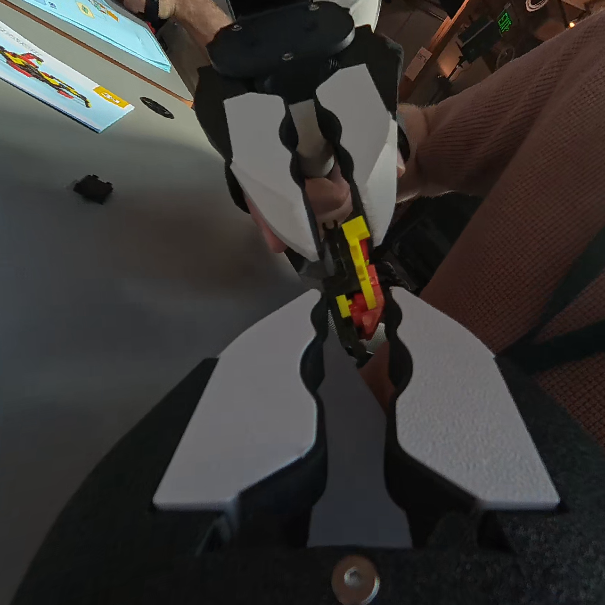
Less than 9 cm from the camera: is that where the grey tabletop near 53,258 is?
no
For this image, determine the depth of point 534,471. Measure in centimetres. Answer in a sentence.
The z-distance from the camera to point 534,471 is 6.0 cm.
What's the additional depth of point 33,514 compared with point 596,504 (centimetres)? Answer in a sentence.
Compared with point 596,504, point 33,514 is farther from the lens by 7.1 cm.
Give me the depth of point 464,491. Measure in centimetres. Answer in a sentence.
From the lens, point 464,491 is about 5.9 cm away.
Give me the range from the camera to point 262,72. Measure in centimetres. Answer in a sentence.
The camera is separated from point 262,72 by 18.6 cm.
Length of the straight line joining the grey tabletop near 53,258 and point 596,504 (centimetres)? Answer in a sentence.
Measured in 3D, the distance from the grey tabletop near 53,258 to point 596,504 is 23.4 cm.
